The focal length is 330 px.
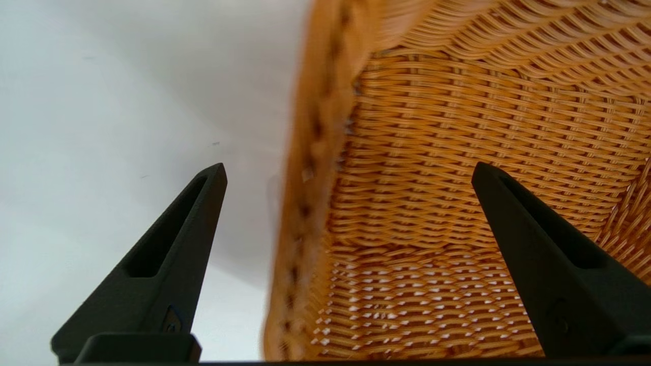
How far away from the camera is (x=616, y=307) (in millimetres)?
65

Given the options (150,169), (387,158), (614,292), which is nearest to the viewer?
(614,292)

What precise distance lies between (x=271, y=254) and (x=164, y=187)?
0.243 feet

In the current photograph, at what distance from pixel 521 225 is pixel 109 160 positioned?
0.18 m

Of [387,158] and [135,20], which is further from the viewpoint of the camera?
[387,158]

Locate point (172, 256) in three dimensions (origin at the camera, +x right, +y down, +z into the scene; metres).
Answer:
(-0.037, 0.016, 0.077)

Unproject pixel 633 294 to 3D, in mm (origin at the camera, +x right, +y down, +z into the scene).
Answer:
(63, 22, 68)

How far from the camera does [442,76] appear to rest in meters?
0.17

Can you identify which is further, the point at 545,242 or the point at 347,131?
the point at 347,131

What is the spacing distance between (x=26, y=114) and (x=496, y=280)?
274mm

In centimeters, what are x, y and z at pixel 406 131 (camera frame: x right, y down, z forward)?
(4.2, -3.1, 18.1)

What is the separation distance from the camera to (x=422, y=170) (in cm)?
19.5

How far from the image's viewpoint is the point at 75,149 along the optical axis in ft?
0.50

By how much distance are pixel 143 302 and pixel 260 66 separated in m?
0.12

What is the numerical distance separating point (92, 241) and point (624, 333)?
0.712 feet

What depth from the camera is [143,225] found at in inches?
7.01

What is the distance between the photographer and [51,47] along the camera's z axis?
132 mm

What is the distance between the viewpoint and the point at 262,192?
0.18 metres

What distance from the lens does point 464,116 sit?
0.604ft

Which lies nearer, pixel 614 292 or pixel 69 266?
pixel 614 292

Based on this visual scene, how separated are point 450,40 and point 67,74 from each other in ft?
0.56

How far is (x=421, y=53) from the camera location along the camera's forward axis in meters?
0.16

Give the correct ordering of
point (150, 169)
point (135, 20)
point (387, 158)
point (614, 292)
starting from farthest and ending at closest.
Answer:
point (387, 158) > point (150, 169) > point (135, 20) > point (614, 292)
